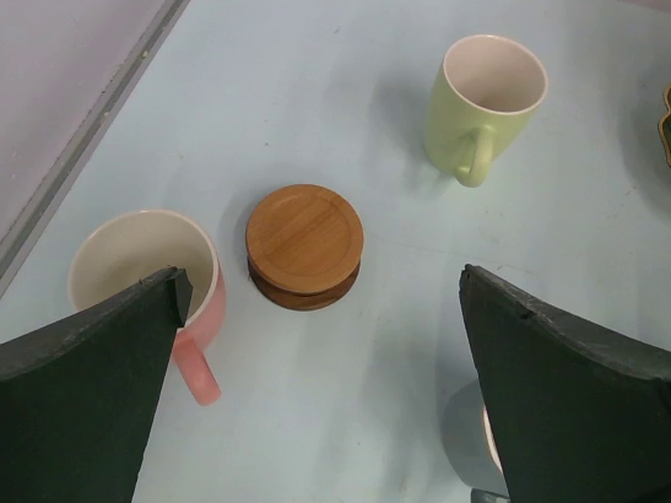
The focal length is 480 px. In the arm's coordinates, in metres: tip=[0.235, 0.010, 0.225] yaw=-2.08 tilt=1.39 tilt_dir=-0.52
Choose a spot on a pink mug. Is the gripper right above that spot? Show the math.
Pink mug: at (142, 242)
Going straight down, the gripper lands at: (306, 399)
Gap right in the image: about -0.107 m
Gap up in the image: about 0.080 m
Image right, in the arm's axes = (cos(yaw), sin(yaw)) = (cos(-2.08), sin(-2.08)) = (-0.487, -0.873)
Image up, in the arm's axes = (-sin(yaw), cos(yaw)) = (0.873, -0.487)
Move = gap right * image right + gap up * image up = -0.107 * (-0.487, -0.873) + 0.080 * (0.873, -0.487) = (0.122, 0.054) m
Goal = tip + move = (0.235, 0.010) + (0.122, 0.054) = (0.357, 0.064) m
Distance to move = sqrt(0.122^2 + 0.054^2) = 0.133 m
Lined up (within 0.02 m)? 0.133 >= 0.02, so no
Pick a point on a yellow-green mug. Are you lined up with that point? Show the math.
Yellow-green mug: at (491, 80)
Going straight down, the gripper lands at: (306, 399)
Gap right in the image: about 0.150 m
Gap up in the image: about 0.245 m
Image right, in the arm's axes = (cos(yaw), sin(yaw)) = (cos(-2.08), sin(-2.08)) = (-0.487, -0.873)
Image up, in the arm's axes = (-sin(yaw), cos(yaw)) = (0.873, -0.487)
Move = gap right * image right + gap up * image up = 0.150 * (-0.487, -0.873) + 0.245 * (0.873, -0.487) = (0.141, -0.250) m
Goal = tip + move = (0.235, 0.010) + (0.141, -0.250) = (0.376, -0.240) m
Distance to move = sqrt(0.141^2 + (-0.250)^2) = 0.287 m
Lined up (within 0.02 m)? 0.287 >= 0.02, so no
